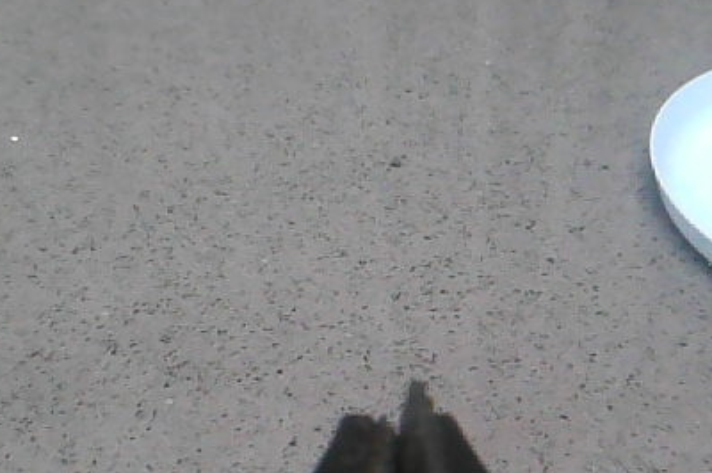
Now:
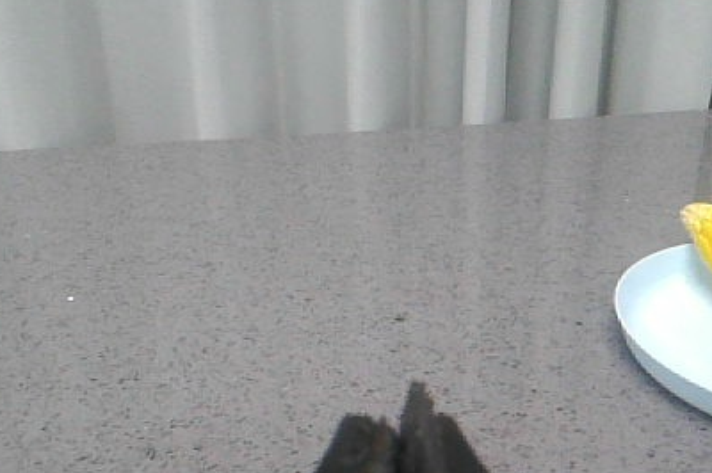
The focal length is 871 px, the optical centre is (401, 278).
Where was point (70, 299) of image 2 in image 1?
[13, 139]
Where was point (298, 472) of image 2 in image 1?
[279, 372]
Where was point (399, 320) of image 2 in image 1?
[396, 166]
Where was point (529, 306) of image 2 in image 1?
[546, 143]
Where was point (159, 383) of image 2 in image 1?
[119, 252]
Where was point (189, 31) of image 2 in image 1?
out of view
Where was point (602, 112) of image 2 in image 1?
out of view
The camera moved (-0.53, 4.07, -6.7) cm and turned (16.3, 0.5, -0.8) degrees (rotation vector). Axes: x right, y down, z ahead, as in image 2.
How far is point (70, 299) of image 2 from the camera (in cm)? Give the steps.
Match in image 1: (13, 139)
Lens distortion: small
With the camera's turn undone = (13, 139) rotated by (-16.3, -0.5, 0.8) degrees = (6, 383)
Parallax in y = 383 - 299 = 84 px
Pixels from centre = 383 - 278 = 105 px
Depth = (focal length * move down - pixels from centre * move ahead) / parallax = (871 * 4.07 - 105 * (-6.7)) / 84 = (3544.97 - (-703.5)) / 84 = 4248.47 / 84 = 50.6 cm
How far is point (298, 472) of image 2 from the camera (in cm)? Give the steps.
Match in image 1: (279, 372)
Lens distortion: small
With the camera's turn undone = (279, 372) rotated by (-16.3, -0.5, 0.8) degrees = (258, 636)
Parallax in y = 636 - 472 = 164 px
Pixels from centre = 636 - 278 = 358 px
Depth = (focal length * move down - pixels from centre * move ahead) / parallax = (871 * 4.07 - 358 * (-6.7)) / 164 = (3544.97 - (-2398.6)) / 164 = 5943.57 / 164 = 36.2 cm
